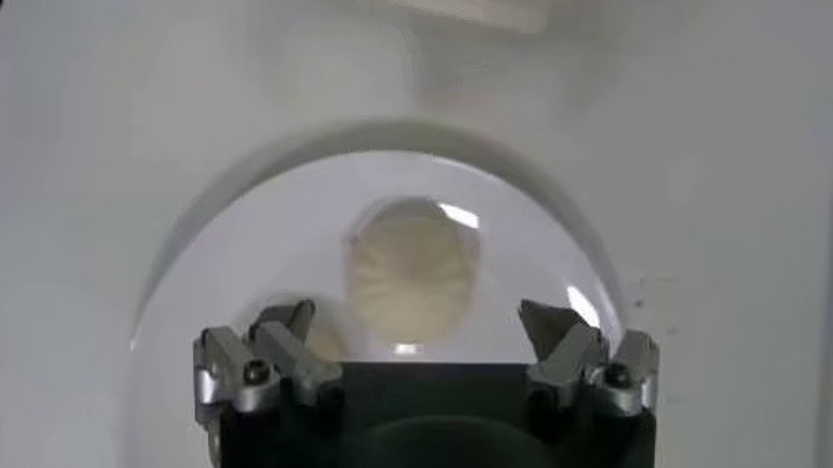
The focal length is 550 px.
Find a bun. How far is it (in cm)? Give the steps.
Location: (417, 272)
Edge pixels: (412, 197), (412, 345)
Size in the image = 345 − 197 = 148 px
Actual size ≈ 9.2 cm
Distance = focal length × actual size ÷ size in the image = 550 × 9.2 ÷ 148 = 34.2 cm
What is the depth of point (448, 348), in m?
0.338
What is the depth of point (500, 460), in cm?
12.1
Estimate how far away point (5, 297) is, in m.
0.312
